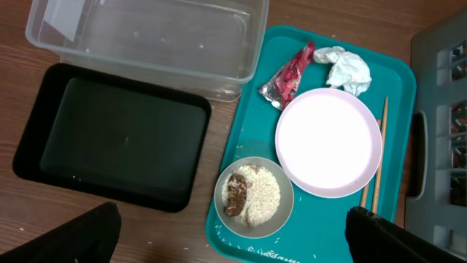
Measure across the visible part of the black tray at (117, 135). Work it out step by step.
Physical span ~ 26.6 cm
Edge pixels: (29, 118), (199, 158)
Apparent span = sqrt((199 - 29)**2 + (158 - 118)**2) = 175 px
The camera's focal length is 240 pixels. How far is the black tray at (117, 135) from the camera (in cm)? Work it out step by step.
Distance = focal length * physical span / apparent span = 240 * 26.6 / 175 = 36.5 cm
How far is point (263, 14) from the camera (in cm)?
33.5
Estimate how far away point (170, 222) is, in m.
0.38
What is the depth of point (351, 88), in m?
0.41
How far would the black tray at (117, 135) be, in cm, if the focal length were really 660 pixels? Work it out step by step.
Distance = focal length * physical span / apparent span = 660 * 26.6 / 175 = 100.3 cm
